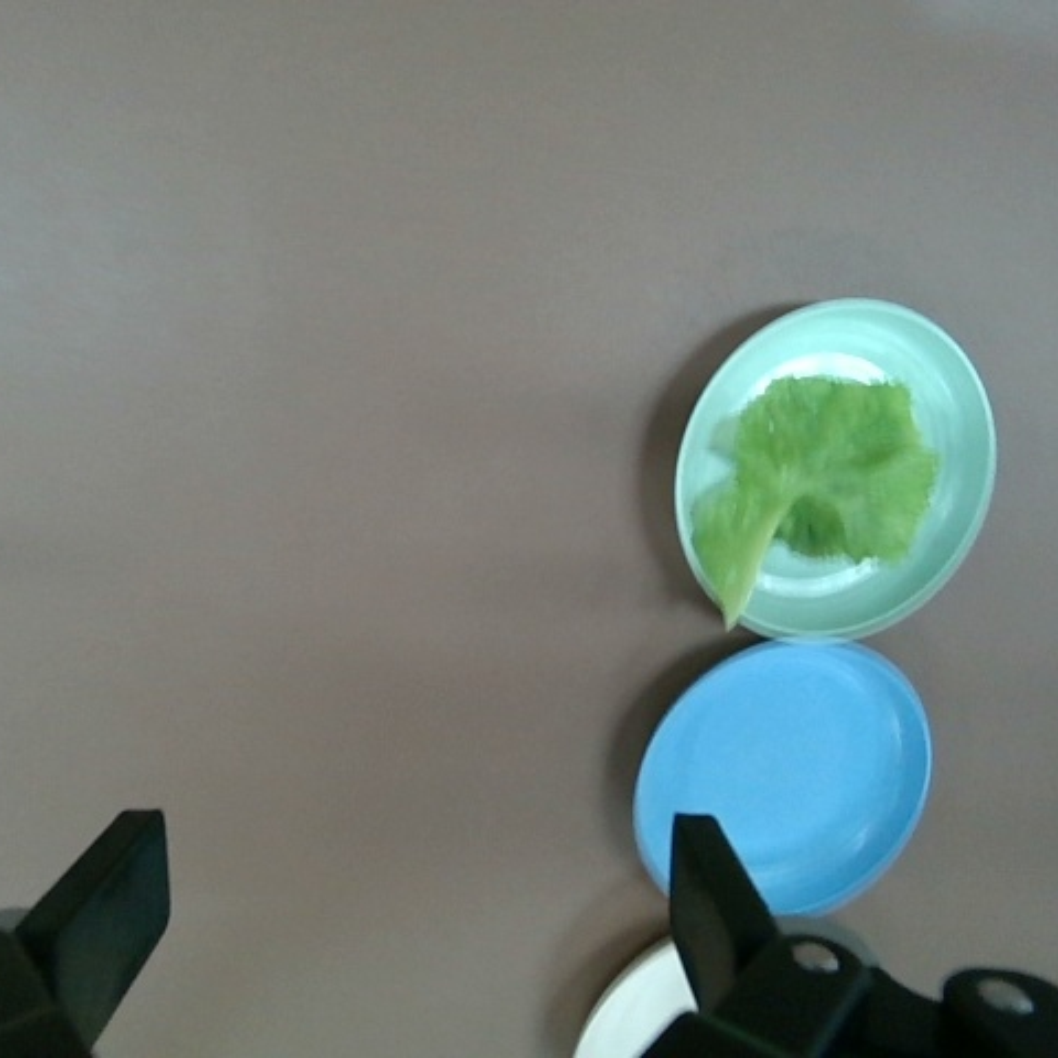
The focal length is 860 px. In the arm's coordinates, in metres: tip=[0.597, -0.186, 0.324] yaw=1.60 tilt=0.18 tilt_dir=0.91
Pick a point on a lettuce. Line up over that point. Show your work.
Lettuce: pixel (818, 472)
Spot straight below the gripper: (373, 533)
Gap right in the picture: about 0.259 m
Gap up in the picture: about 0.028 m
Picture right, in the arm's axes = (cos(yaw), sin(yaw)) = (cos(1.60), sin(1.60)) = (-0.029, 1.000)
Picture up, in the arm's axes = (-sin(yaw), cos(yaw)) = (-1.000, -0.029)
Move = gap right * picture right + gap up * picture up = 0.259 * (-0.029, 1.000) + 0.028 * (-1.000, -0.029) = (-0.036, 0.258) m
Target = tip + move = (0.597, -0.186) + (-0.036, 0.258) = (0.561, 0.072) m
Distance to move = sqrt((-0.036)^2 + 0.258^2) = 0.260 m
Lined up already (within 0.02 m)? 0.260 >= 0.02, so no
